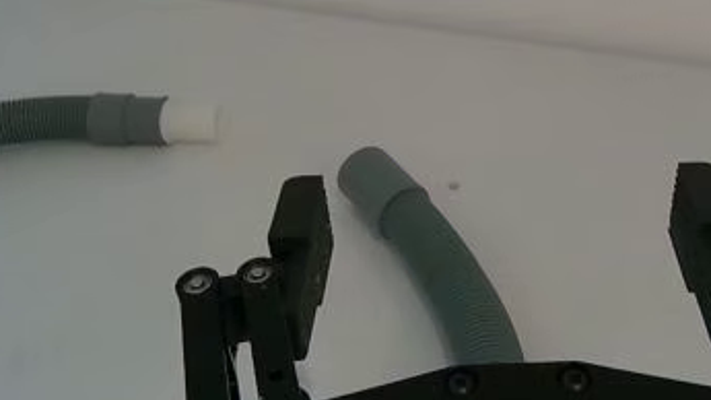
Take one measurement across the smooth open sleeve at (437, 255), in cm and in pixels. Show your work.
True size ≈ 2.5 cm
Edges: (408, 275), (463, 239)
Size in pixels = √((463 - 408)² + (275 - 239)²) = 66 px
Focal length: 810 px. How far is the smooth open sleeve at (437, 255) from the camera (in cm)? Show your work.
Distance = focal length × true size / size in pixels = 810 × 2.5 / 66 = 30.7 cm
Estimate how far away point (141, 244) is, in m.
0.341
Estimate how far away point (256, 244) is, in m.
0.340
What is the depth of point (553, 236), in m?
0.338
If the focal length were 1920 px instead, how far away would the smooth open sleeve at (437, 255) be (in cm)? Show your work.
Distance = focal length × true size / size in pixels = 1920 × 2.5 / 66 = 72.7 cm
